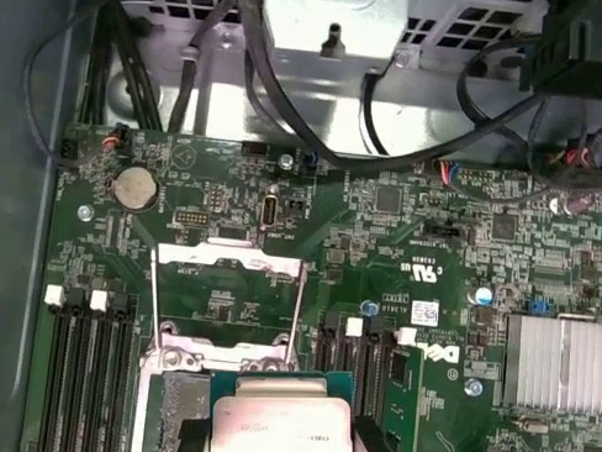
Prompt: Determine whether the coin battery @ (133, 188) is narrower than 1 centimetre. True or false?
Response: False

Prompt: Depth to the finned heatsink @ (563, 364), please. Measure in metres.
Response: About 0.225 metres

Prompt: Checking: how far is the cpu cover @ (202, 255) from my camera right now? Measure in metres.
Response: About 0.236 metres

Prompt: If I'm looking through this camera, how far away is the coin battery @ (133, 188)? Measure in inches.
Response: About 9.2 inches

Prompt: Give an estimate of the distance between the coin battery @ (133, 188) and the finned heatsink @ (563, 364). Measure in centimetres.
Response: About 21.7 centimetres

